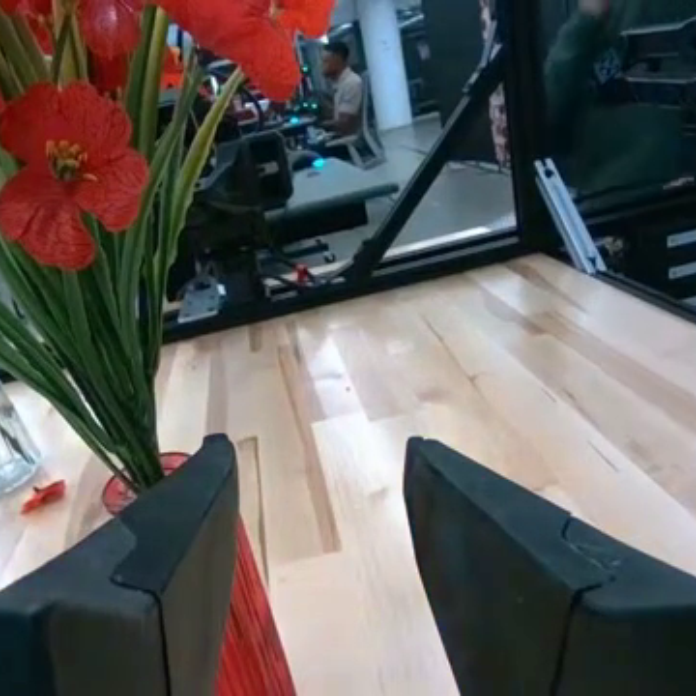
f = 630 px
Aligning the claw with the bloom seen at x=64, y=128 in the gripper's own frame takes 2.0 inches left and 2.2 inches up.
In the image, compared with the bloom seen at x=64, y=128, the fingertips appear lower.
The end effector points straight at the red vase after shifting 0.6 inches left and 4.9 inches down.
